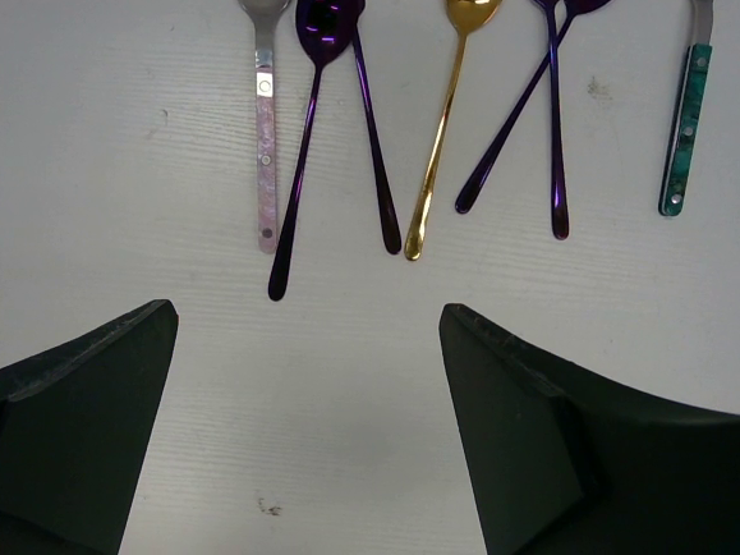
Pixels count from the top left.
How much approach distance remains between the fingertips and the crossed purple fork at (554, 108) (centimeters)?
Depth-wise, along the approach, the crossed purple fork at (554, 108) lies in front of the fingers by 20.4cm.
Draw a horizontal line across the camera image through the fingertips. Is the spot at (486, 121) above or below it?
In the camera image, the spot at (486, 121) is above the fingertips.
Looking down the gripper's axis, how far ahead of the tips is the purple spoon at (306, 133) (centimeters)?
The remaining forward travel before the fingers are even with the purple spoon at (306, 133) is 18.2cm.
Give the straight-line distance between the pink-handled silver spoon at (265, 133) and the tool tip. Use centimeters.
Straight-line range from the fingertips to the pink-handled silver spoon at (265, 133): 19.5cm.
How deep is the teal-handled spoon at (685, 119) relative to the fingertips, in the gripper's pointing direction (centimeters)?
Only counting the approach direction, the teal-handled spoon at (685, 119) is forward of the fingertip plane by 19.9cm.
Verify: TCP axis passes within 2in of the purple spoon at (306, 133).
No
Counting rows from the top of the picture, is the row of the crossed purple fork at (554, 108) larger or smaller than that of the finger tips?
The row number is smaller for the crossed purple fork at (554, 108).
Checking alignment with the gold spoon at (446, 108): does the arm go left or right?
The side of the gripper that the gold spoon at (446, 108) is on is the right.
